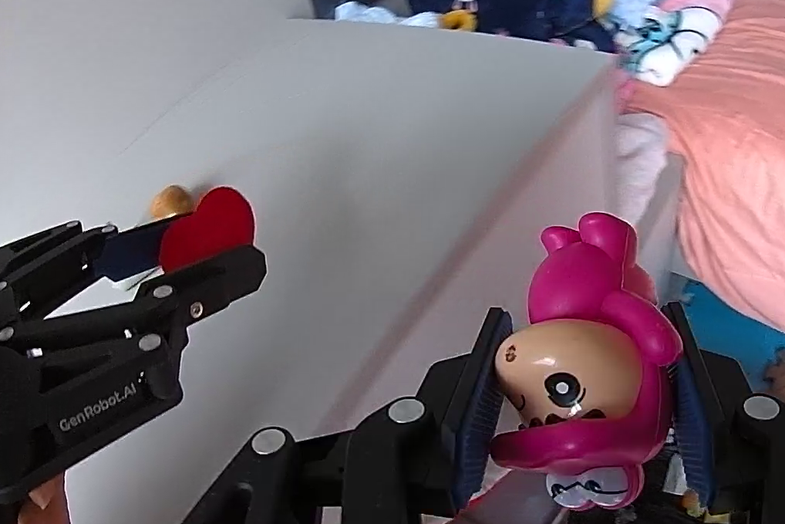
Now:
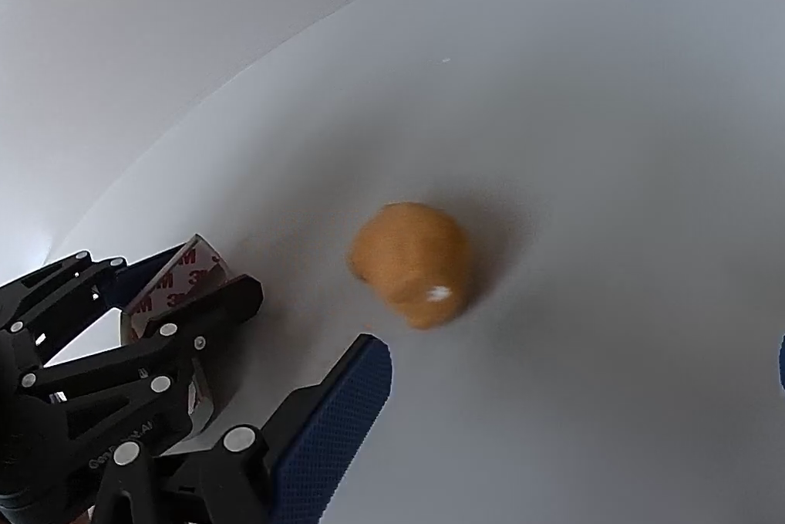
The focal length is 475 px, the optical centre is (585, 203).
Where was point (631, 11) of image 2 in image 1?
[292, 78]
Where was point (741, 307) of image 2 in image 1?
[282, 195]
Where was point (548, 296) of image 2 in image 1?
hidden
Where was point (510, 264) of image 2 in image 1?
hidden
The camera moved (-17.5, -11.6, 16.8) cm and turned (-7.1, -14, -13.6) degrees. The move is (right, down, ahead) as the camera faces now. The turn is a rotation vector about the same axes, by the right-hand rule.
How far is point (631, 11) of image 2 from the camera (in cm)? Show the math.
In image 1: (292, 78)
Lens distortion: too large to triangulate
Estimated depth ≈ 26.1 cm
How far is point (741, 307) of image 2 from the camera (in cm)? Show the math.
In image 1: (282, 195)
Lens distortion: too large to triangulate
Estimated depth ≈ 14.5 cm
